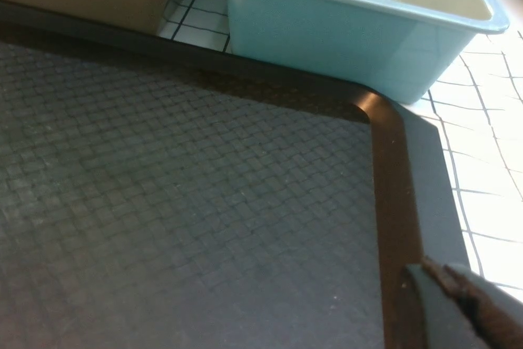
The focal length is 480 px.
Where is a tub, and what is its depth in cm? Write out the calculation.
Position in the image: (382, 40)
Opposite edges: (231, 39), (470, 39)
Size in pixels = 470 − 231 = 239 px
True size ≈ 16.0 cm
Distance = focal length × true size ÷ size in pixels = 480 × 16.0 ÷ 239 = 32.1 cm
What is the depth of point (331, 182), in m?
0.28
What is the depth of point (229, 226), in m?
0.25
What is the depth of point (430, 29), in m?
0.31
